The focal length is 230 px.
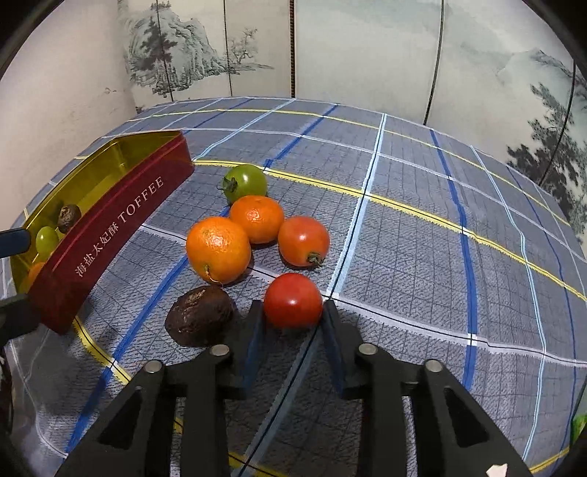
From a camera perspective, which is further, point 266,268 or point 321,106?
point 321,106

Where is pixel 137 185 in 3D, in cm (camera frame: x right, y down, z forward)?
(-13.7, -5.6, 16.2)

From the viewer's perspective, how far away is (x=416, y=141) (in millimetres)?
299

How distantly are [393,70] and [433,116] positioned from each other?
20.4cm

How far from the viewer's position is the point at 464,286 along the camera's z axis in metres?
0.13

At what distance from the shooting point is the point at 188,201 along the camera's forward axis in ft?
0.65

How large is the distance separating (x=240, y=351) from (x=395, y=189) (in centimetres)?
20.3

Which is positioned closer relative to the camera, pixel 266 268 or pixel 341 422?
pixel 341 422

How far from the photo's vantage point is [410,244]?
15.9 centimetres

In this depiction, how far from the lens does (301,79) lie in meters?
0.66

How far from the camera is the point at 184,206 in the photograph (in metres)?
0.19

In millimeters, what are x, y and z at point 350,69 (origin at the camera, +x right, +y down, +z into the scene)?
(198, -608, 564)

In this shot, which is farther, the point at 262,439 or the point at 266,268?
the point at 266,268

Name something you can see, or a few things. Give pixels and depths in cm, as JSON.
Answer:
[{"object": "dark wrinkled fruit", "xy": [200, 316], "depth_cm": 9.9}, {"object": "orange-red tomato", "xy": [303, 240], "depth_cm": 13.1}, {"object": "green tomato", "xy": [245, 184], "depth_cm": 16.4}, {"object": "red toffee tin", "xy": [110, 235], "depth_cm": 14.6}, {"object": "red tomato", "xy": [292, 300], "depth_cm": 10.3}, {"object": "desk", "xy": [422, 257], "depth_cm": 15.2}]

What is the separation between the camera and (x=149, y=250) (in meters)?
0.16

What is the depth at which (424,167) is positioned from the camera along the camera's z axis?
0.24 meters

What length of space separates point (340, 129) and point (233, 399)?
35.1cm

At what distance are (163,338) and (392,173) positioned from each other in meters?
0.26
